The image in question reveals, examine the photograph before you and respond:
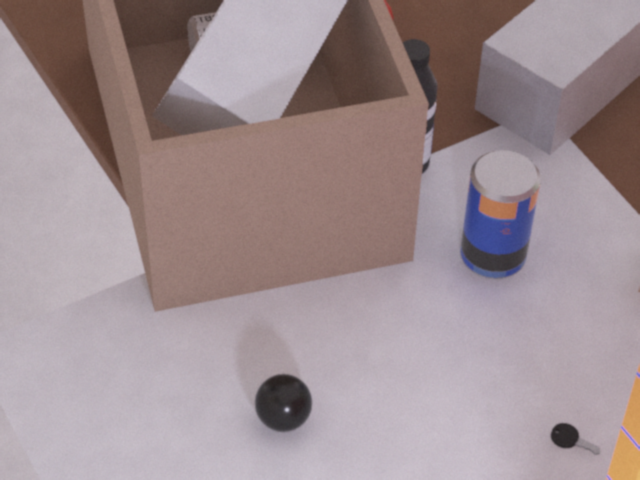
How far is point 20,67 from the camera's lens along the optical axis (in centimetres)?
282.5

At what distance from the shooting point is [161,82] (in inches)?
68.37

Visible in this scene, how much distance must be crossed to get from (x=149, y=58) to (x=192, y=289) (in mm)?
346

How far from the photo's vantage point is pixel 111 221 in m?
2.598

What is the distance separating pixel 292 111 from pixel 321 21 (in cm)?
23.4

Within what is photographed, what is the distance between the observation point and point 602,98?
170.9 centimetres

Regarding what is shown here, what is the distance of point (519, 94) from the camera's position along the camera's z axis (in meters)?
1.656

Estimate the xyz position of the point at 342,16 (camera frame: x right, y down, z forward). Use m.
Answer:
(0.023, -0.227, 1.626)

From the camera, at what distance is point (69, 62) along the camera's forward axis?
1.761 meters

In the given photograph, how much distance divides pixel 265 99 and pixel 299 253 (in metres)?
0.170

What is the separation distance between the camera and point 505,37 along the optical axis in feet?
5.424

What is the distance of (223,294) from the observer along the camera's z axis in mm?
1546

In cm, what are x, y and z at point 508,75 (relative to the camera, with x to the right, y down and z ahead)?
(19.5, -17.0, 165.1)

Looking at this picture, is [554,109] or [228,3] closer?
[228,3]

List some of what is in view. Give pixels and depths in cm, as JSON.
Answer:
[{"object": "can", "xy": [499, 214], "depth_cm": 149.3}, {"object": "key", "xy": [571, 438], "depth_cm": 144.9}]

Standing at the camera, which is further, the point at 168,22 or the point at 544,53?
the point at 168,22

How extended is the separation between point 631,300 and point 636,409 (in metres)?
0.731
